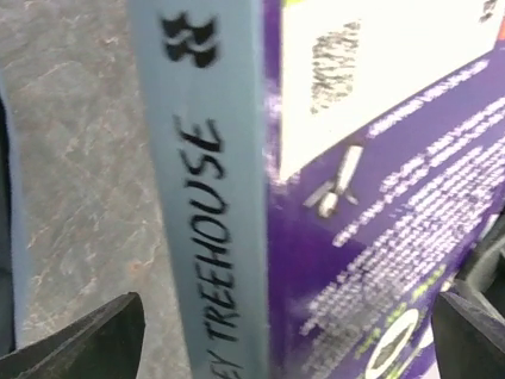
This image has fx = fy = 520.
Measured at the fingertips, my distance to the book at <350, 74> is 0.09 m.
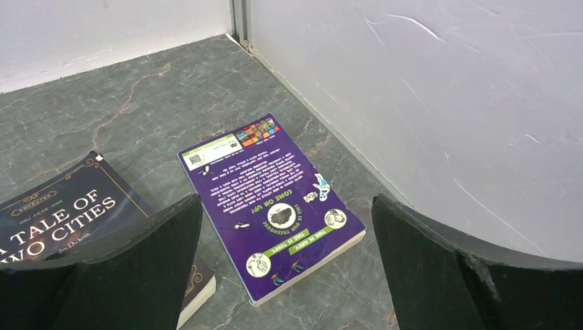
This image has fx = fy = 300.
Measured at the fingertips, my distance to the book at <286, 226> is 0.16 m.
